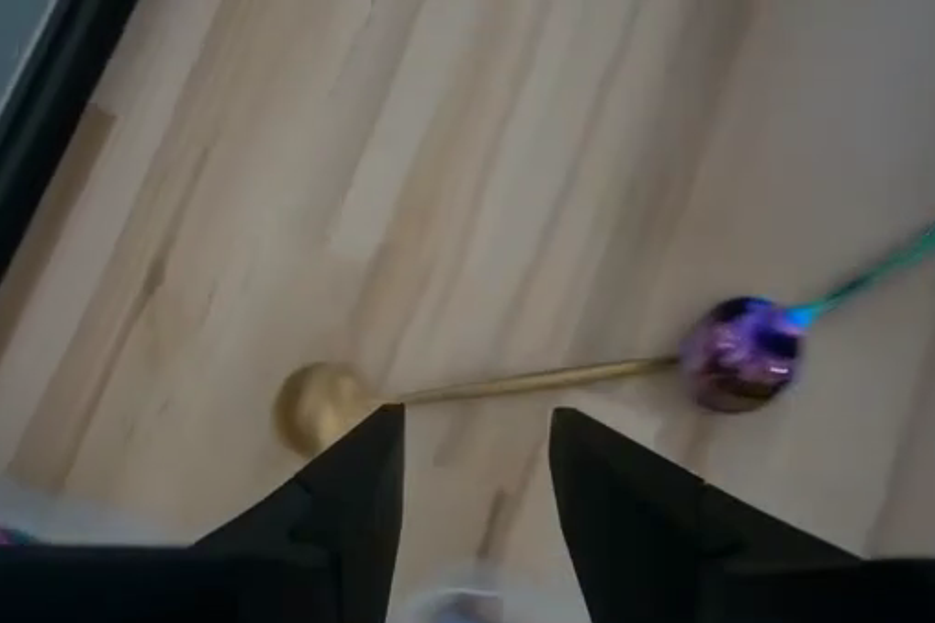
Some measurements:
how do i move the hand so it points straight at the teal handle at pixel (x=919, y=249), left/right and up/down
A. 20cm right, 0cm up
B. 20cm left, 0cm up
A. 20cm right, 0cm up
Tell me whether the jaws would still fall short of the teal handle at pixel (x=919, y=249) once pushed 25cm along their axis.
A. No
B. Yes
A. No
What is the depth gap between the gripper fingertips and the gold spoon at pixel (x=324, y=399), along the approach direction only?
A. 125cm
B. 12cm
C. 57cm
D. 26cm
B. 12cm
Is the gripper lined up with the gold spoon at pixel (x=324, y=399) to within 5cm?
A. No
B. Yes
A. No
